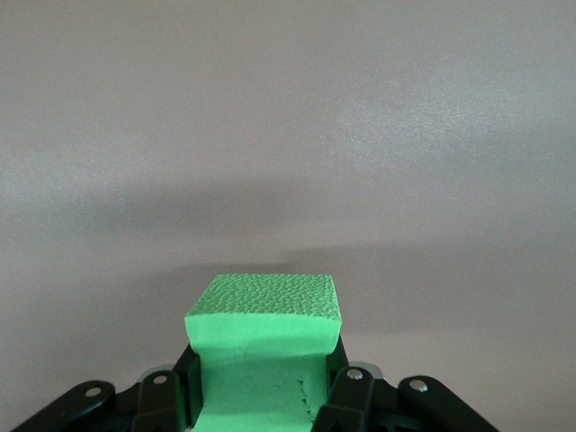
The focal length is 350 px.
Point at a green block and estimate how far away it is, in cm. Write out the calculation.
Pixel: (263, 330)
Opposite edges: (197, 353), (329, 353)
Apparent size = 329 − 197 = 132 px
Physical size ≈ 5.0 cm
Distance from the camera = focal length × physical size ÷ apparent size = 350 × 5.0 ÷ 132 = 13.3 cm
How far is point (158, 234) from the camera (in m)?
0.24
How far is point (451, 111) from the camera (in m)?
0.22
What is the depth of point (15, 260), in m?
0.24
